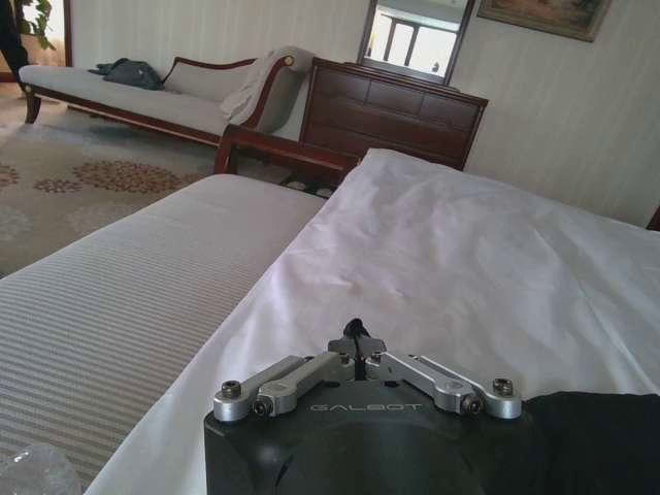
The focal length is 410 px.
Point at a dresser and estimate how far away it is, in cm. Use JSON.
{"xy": [361, 108], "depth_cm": 271.9}
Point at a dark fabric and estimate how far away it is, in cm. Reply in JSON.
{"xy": [129, 72], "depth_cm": 298.1}
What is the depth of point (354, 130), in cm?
277.3
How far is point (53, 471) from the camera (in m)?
0.33
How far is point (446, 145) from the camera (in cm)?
271.8
